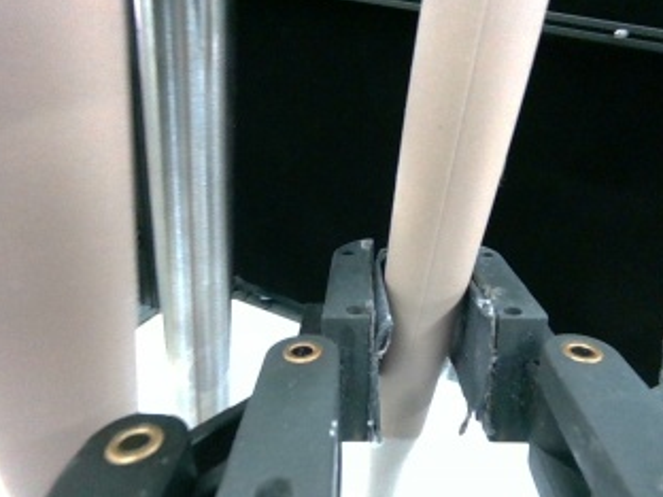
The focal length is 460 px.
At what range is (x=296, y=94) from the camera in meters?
1.133

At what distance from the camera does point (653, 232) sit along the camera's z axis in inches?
35.28

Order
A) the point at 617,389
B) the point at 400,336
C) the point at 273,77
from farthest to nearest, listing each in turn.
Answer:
the point at 273,77
the point at 400,336
the point at 617,389

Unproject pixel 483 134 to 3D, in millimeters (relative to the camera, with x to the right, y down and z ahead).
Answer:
(24, -18, 72)

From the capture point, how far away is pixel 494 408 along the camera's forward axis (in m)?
0.078

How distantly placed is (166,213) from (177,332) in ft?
0.110

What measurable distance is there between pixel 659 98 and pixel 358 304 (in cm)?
100.0

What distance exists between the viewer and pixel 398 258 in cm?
8.6

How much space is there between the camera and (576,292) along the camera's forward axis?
1021 millimetres

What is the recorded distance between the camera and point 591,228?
0.954m

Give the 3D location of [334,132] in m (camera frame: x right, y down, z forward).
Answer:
(0.011, -0.283, 1.133)

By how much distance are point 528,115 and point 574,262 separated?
34.7 centimetres

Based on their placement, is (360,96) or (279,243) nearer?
(360,96)

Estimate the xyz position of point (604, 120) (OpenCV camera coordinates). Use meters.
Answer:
(0.547, -0.258, 0.871)

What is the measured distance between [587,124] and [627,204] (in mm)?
190

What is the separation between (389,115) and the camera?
105.8cm

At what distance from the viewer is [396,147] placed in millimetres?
1082

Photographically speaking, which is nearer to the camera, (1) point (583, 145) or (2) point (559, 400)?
(2) point (559, 400)

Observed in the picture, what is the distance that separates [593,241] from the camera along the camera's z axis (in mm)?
962

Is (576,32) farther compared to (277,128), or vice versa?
(277,128)

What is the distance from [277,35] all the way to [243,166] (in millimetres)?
357

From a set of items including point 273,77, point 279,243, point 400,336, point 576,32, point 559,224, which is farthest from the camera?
point 279,243

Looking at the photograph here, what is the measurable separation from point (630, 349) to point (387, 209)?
2.178 feet
